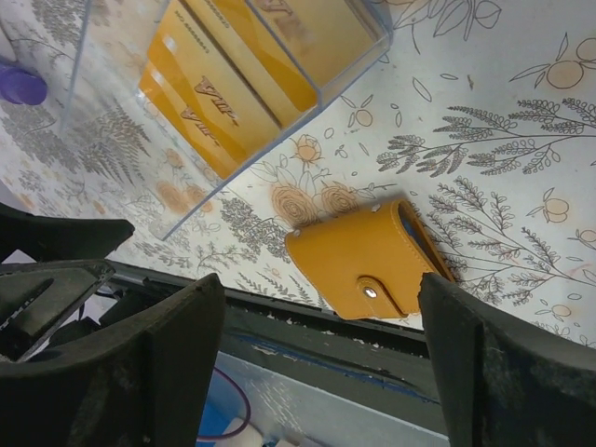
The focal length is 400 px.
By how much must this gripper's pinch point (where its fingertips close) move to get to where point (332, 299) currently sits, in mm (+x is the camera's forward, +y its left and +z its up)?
(145, -17, -36)

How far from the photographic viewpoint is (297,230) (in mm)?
284

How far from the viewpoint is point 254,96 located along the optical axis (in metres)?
0.22

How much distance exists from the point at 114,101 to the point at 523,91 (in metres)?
0.30

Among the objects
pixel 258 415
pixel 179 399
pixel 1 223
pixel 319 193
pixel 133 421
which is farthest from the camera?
pixel 258 415

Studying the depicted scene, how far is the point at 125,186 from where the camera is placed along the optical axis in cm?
42.1

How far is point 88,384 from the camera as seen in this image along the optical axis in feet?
0.22

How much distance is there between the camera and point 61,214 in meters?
0.61

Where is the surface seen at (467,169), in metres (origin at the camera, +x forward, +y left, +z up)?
(0.187, -0.081, 0.026)

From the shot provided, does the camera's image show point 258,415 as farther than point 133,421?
Yes

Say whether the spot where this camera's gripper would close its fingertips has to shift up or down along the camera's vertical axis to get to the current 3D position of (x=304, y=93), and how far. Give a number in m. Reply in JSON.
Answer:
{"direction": "up", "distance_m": 0.083}

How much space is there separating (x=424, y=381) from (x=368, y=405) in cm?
11.3

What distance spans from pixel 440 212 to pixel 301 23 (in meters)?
0.12

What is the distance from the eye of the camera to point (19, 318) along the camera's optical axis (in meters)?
0.26

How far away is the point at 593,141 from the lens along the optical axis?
5.84 inches

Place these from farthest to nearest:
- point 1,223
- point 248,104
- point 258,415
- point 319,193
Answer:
point 258,415, point 1,223, point 319,193, point 248,104

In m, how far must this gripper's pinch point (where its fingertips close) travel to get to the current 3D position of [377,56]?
0.10

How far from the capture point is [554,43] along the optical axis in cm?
13.7

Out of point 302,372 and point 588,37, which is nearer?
point 588,37

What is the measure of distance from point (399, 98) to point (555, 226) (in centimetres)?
9.4

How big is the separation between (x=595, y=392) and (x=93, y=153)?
0.44 metres

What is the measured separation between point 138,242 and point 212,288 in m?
0.41

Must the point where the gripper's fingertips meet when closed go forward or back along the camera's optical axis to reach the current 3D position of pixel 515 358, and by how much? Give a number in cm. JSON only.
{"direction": "back", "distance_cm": 7.6}

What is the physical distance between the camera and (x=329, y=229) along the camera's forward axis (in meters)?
0.26

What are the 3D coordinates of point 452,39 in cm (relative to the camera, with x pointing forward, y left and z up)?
(15.6, -6.1, 7.3)

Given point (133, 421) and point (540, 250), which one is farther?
point (540, 250)

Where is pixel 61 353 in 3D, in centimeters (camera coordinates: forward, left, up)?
(7.7, 4.4, -2.4)
